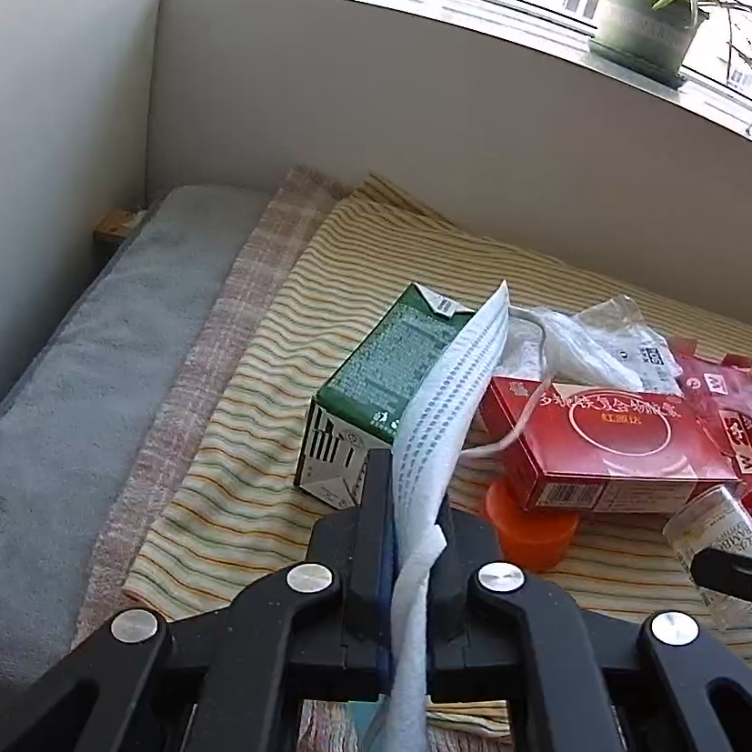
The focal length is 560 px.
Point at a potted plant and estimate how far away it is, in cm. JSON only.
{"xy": [648, 19], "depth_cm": 58.5}
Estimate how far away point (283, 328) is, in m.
0.342
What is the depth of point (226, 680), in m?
0.055
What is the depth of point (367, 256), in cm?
43.3
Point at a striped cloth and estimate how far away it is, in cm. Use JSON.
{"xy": [234, 524], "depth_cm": 23.2}
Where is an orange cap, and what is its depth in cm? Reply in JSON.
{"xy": [532, 536], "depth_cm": 23.0}
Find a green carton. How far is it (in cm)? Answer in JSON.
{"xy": [355, 409], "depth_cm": 21.9}
